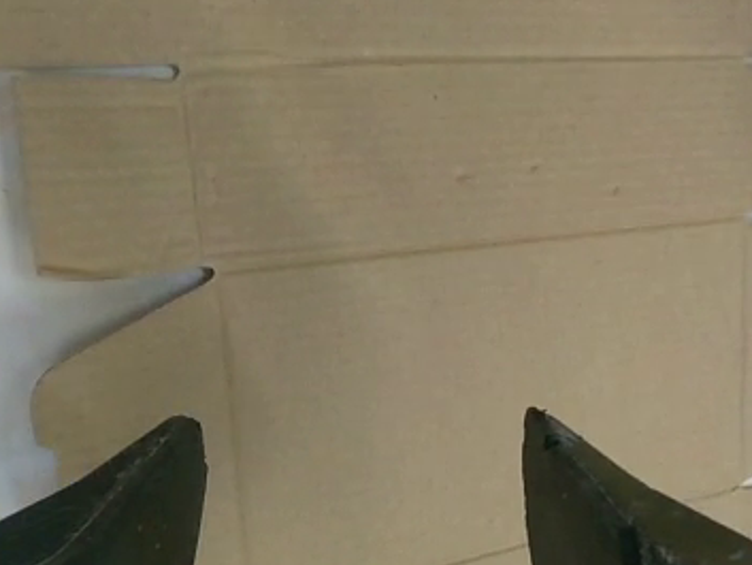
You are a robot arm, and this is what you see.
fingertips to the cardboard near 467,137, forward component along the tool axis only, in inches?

Still 4.1 in.

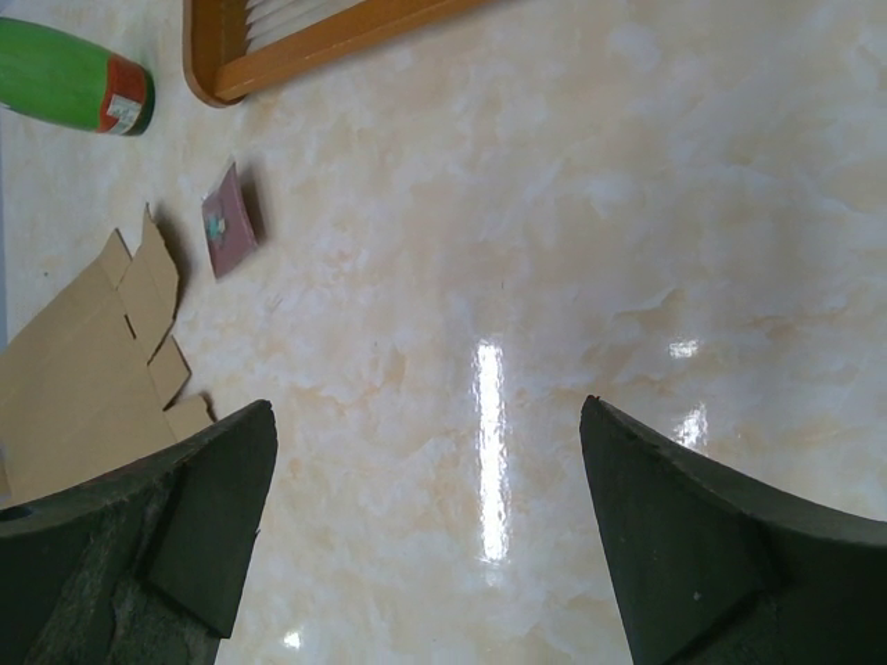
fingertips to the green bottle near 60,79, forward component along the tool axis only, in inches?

Still 12.6 in.

